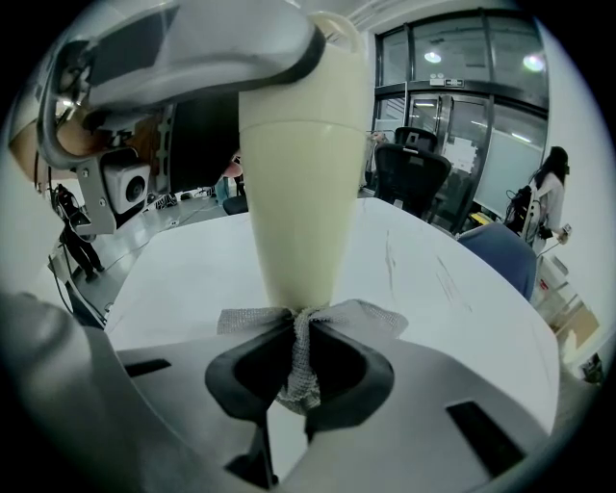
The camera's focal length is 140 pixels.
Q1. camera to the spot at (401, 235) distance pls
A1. 285 mm.

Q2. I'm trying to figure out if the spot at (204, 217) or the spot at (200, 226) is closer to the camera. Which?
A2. The spot at (200, 226).

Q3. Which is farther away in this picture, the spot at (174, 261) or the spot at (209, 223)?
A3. The spot at (209, 223).

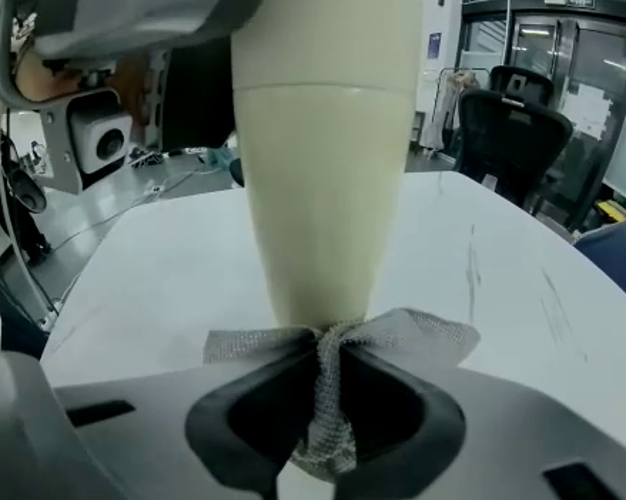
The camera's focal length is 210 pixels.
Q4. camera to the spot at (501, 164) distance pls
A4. 716 mm.

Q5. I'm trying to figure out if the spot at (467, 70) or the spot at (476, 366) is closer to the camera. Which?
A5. The spot at (476, 366).

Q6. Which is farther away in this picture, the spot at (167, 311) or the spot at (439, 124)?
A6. The spot at (439, 124).

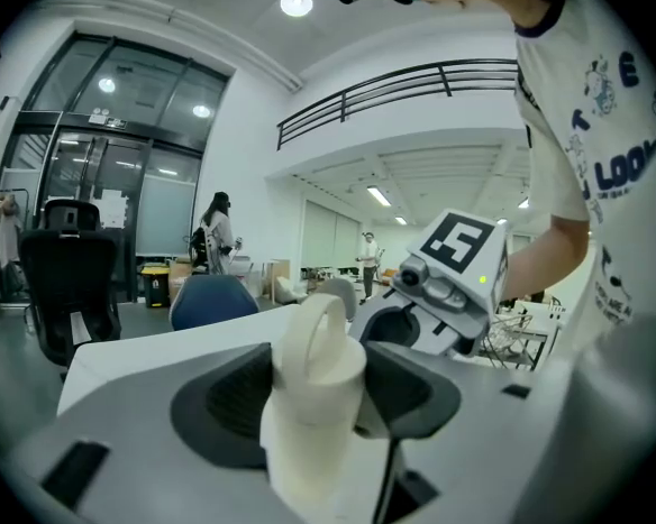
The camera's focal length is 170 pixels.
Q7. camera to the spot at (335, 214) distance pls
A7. 5030 mm.

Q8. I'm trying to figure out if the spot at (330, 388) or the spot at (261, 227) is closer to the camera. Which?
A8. The spot at (330, 388).

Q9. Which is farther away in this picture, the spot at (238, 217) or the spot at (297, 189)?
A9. The spot at (297, 189).

